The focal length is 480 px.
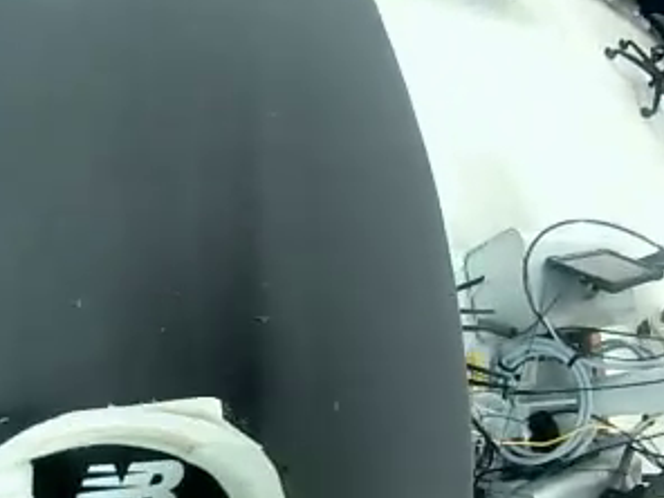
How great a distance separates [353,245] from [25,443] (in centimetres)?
22.5

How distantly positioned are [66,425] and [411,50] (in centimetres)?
166.4

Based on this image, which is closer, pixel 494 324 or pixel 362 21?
pixel 362 21

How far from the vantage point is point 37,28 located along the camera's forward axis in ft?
0.959

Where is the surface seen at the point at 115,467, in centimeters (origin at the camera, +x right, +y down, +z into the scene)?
(-9.0, 9.2, 17.0)

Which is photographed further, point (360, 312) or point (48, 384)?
point (360, 312)

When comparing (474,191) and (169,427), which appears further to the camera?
(474,191)

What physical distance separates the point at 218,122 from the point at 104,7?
15.1 cm

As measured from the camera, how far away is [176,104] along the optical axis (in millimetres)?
302

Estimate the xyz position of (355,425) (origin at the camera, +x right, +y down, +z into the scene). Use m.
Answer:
(0.017, 0.102, 0.267)

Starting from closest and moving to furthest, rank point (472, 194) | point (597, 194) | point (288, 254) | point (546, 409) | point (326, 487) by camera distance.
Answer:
point (326, 487) < point (288, 254) < point (546, 409) < point (472, 194) < point (597, 194)

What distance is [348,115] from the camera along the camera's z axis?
348 millimetres

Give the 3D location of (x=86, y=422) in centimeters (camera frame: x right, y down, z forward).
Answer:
(-8.8, 6.2, 14.6)

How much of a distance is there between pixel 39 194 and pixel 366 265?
210 millimetres

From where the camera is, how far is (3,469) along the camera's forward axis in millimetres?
121

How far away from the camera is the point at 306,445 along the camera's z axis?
0.829 ft

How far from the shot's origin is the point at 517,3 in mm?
2054

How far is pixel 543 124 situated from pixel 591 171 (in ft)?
0.908

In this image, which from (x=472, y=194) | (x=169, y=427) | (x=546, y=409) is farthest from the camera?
(x=472, y=194)

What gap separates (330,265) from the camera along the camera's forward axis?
0.297 metres

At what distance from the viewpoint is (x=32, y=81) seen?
27.4 cm

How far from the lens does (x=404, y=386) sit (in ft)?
0.944

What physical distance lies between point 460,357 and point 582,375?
766 millimetres
